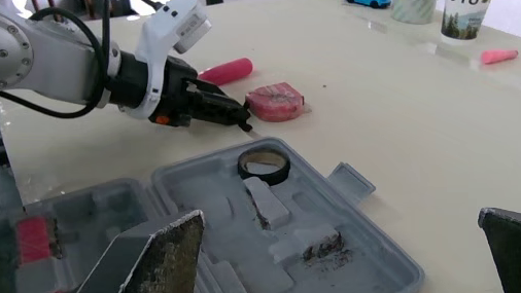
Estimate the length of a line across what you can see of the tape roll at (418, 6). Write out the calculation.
True size ≈ 7.3 cm
Opposite edges: (394, 3), (434, 9)
Size in the image = √((434 - 394)² + (9 - 3)²) = 40 px
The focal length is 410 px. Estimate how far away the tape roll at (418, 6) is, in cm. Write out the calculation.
Depth = focal length · true size / size in the image = 410 · 7.3 / 40 = 74.8 cm
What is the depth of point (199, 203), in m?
0.32
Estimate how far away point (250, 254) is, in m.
0.27
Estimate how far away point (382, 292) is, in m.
0.26
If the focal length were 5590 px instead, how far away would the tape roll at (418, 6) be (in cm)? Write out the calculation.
Depth = focal length · true size / size in the image = 5590 · 7.3 / 40 = 1020.2 cm
